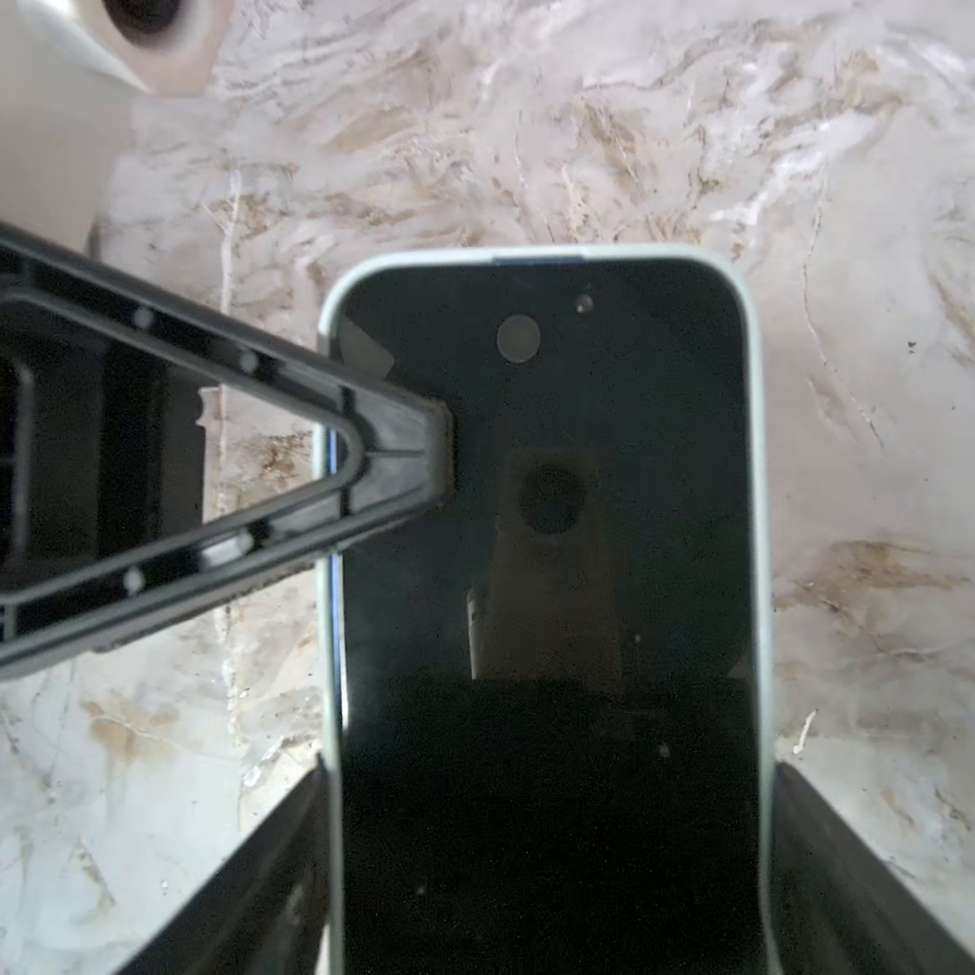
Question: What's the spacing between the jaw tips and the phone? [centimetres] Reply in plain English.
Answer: The phone lies roughly 2.7cm from the fingertips.

